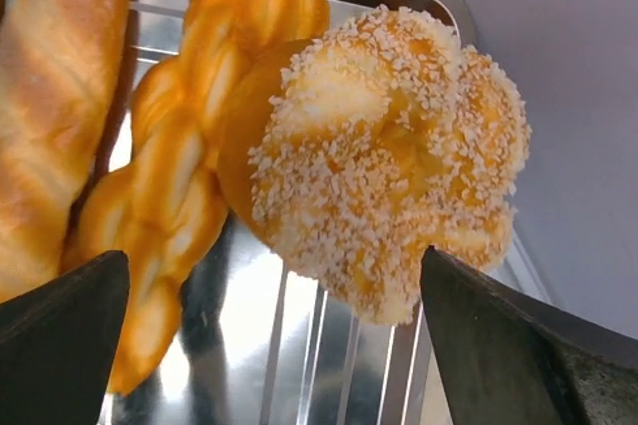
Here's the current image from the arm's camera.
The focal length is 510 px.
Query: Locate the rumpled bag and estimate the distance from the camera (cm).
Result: I don't see any rumpled bag in this image.
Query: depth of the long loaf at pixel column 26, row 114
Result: 20.0 cm
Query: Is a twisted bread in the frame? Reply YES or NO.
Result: YES
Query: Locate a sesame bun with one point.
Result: column 391, row 159
